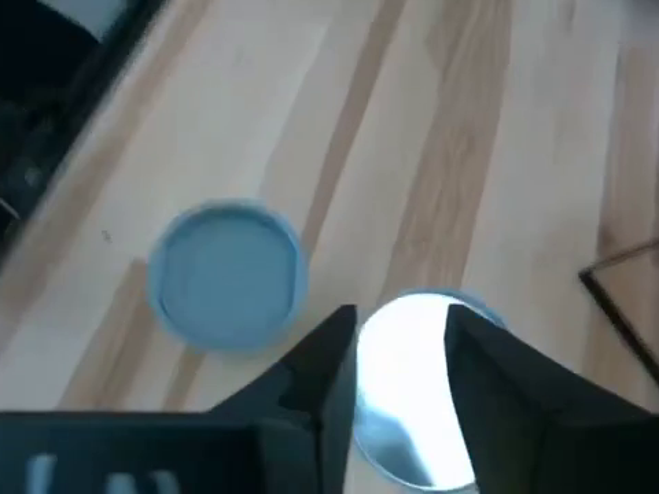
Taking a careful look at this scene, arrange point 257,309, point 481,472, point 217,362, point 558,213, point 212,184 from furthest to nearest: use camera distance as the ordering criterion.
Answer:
point 558,213 → point 212,184 → point 217,362 → point 257,309 → point 481,472

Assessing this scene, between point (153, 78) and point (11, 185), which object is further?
point (153, 78)

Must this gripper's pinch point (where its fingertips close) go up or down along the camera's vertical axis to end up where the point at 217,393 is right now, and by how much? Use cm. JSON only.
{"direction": "down", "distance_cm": 5.3}

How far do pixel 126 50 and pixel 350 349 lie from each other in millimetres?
264

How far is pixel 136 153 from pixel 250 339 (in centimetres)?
13.8

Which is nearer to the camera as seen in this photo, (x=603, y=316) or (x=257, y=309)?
(x=257, y=309)

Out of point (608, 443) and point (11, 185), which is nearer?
point (608, 443)

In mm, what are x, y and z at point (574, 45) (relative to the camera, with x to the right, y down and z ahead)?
(195, -160, 342)

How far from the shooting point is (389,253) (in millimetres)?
262

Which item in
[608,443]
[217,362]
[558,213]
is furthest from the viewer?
[558,213]

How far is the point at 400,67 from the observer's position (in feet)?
1.000

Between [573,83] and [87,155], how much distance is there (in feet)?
1.104

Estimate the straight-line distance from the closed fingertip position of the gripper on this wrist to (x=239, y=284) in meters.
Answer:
0.101

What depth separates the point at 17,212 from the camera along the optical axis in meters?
0.229

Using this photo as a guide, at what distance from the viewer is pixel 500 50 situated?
0.327 m

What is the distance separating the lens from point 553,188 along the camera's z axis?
0.974 ft

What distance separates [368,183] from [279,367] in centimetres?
21.3

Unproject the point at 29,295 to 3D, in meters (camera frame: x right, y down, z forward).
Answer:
(-0.144, 0.024, 0.222)

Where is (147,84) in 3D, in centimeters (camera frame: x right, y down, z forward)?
(-10.6, -9.5, 26.8)

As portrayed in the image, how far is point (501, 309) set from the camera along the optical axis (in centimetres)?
26.4

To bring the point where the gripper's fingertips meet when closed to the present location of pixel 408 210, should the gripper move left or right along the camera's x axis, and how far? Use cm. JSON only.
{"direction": "right", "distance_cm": 3.1}

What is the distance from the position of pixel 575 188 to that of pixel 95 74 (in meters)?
0.313

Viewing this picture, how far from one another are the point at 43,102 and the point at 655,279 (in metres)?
0.393

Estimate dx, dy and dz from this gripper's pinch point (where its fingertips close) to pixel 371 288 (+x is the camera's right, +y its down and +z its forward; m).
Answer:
(0.007, 0.004, 0.146)

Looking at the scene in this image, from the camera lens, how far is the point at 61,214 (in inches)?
9.31

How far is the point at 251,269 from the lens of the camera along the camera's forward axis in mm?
195

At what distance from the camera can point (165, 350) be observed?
0.225 meters
